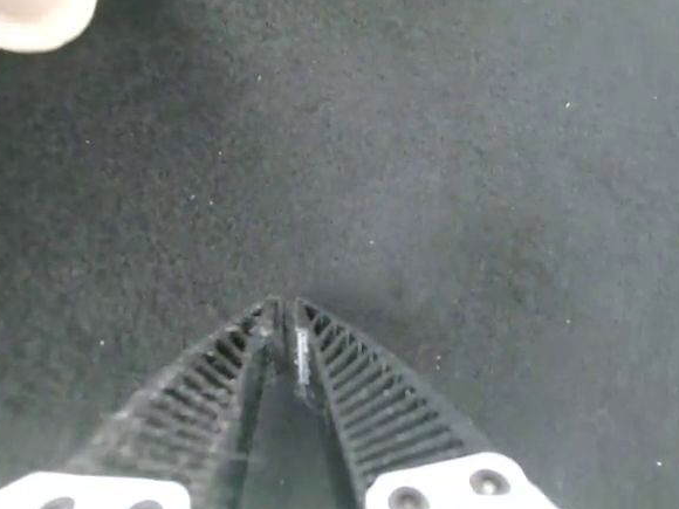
Q: How far does the camera sit from the surface at (x=603, y=345)? Measure in cm. Answer in JSON.
A: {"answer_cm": 18.3}
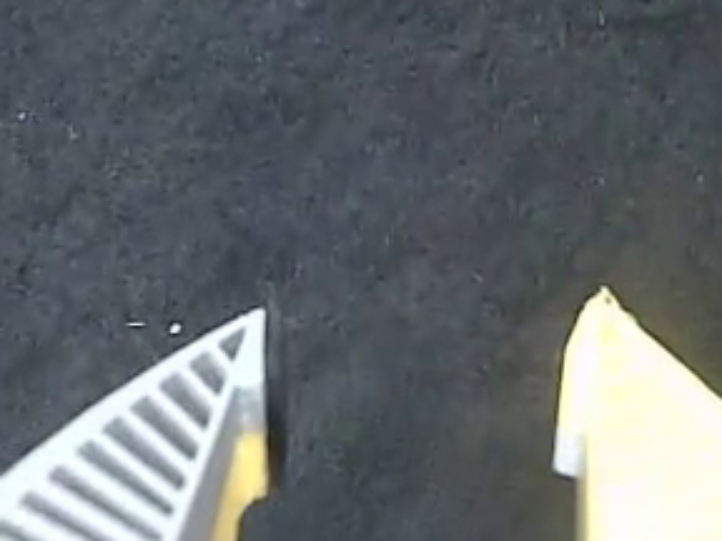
Q: How far does the camera sit from the surface at (x=597, y=118)? Measure in cm. Answer in JSON.
A: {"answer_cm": 22.4}
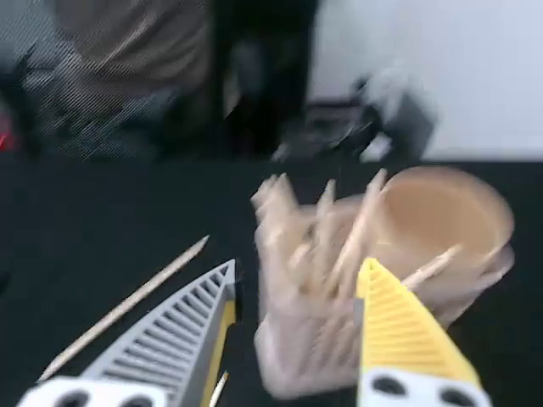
Q: How far does the camera sit from the surface at (x=165, y=35)? Measure in cm. Answer in JSON.
A: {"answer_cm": 61.6}
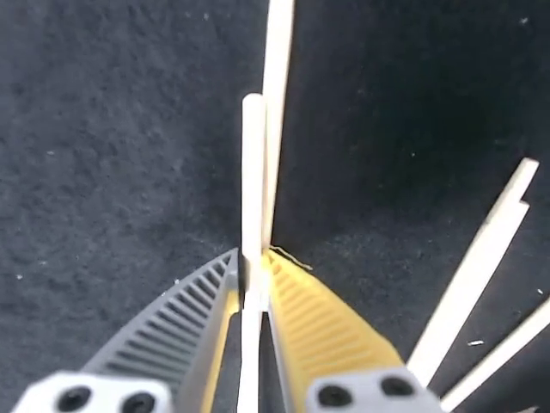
Q: How far does the camera sit from the surface at (x=428, y=100)? Measure in cm. Answer in JSON.
A: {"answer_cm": 10.5}
